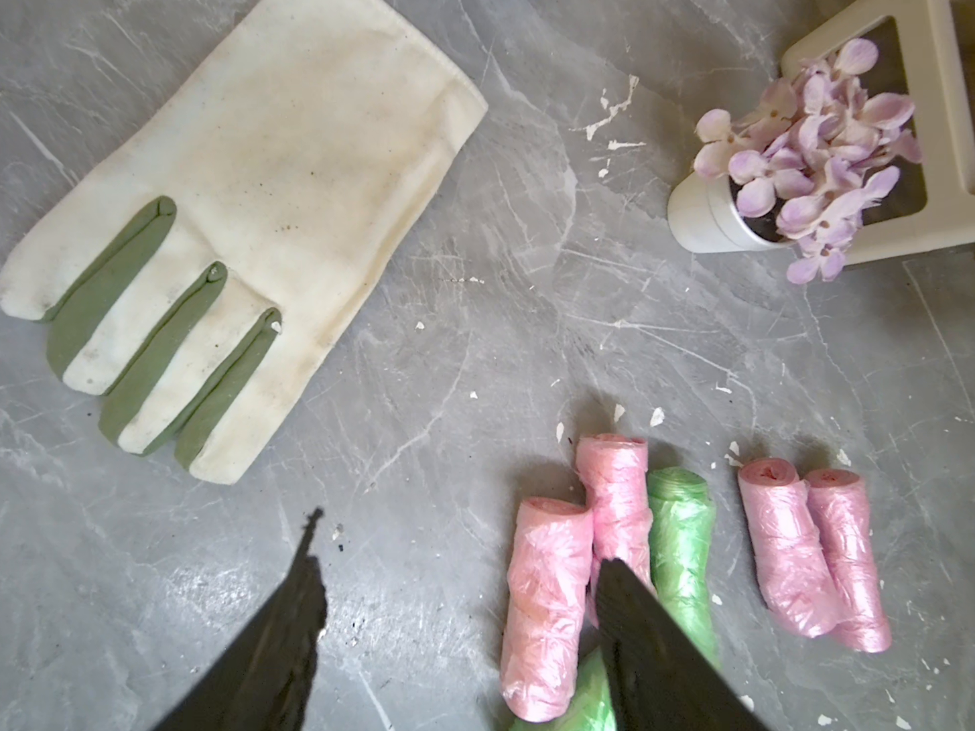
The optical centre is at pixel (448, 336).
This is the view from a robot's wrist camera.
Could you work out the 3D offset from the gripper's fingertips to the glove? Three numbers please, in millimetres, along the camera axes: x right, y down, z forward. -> (-125, -81, 128)
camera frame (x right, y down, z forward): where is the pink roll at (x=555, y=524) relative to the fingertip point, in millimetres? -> (53, 46, 143)
